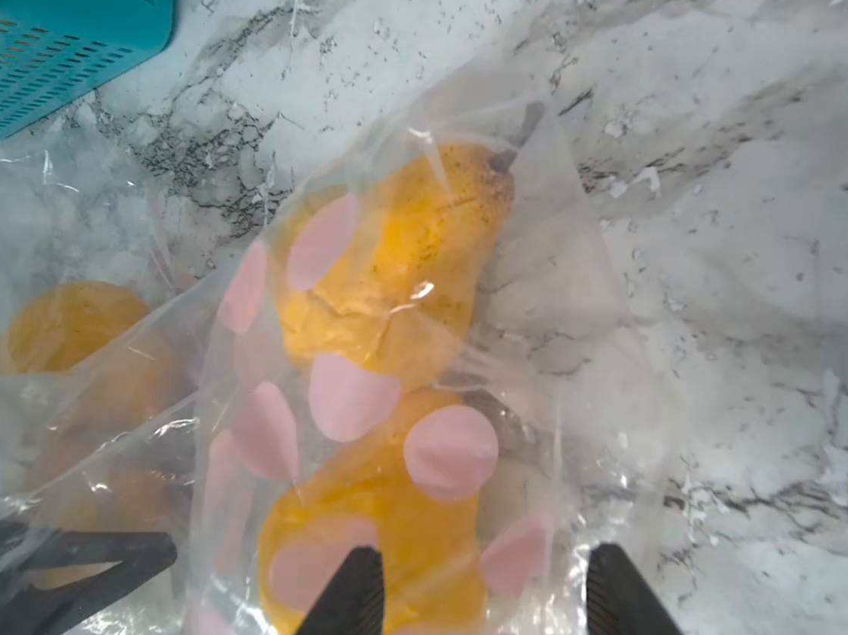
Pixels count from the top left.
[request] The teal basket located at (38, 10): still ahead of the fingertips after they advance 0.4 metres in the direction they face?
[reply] No
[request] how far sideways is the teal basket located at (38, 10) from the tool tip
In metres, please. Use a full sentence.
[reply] Laterally, the teal basket located at (38, 10) lies away from the gripper tips by 0.209 metres left.
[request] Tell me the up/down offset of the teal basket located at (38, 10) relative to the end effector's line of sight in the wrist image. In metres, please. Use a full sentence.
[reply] From the hand camera's perspective, the teal basket located at (38, 10) is offset from the gripper centerline by 0.090 metres up.
